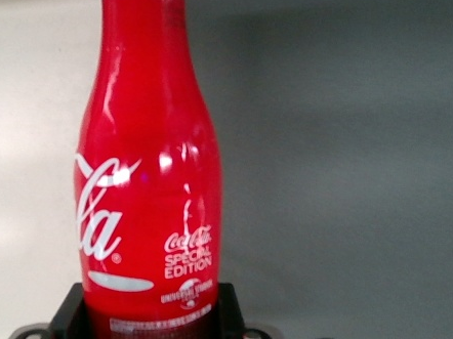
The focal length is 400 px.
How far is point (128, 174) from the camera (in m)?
0.11
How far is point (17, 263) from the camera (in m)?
0.26
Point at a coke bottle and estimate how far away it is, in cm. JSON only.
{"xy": [149, 157], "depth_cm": 11.1}
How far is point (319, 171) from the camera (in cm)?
25.2
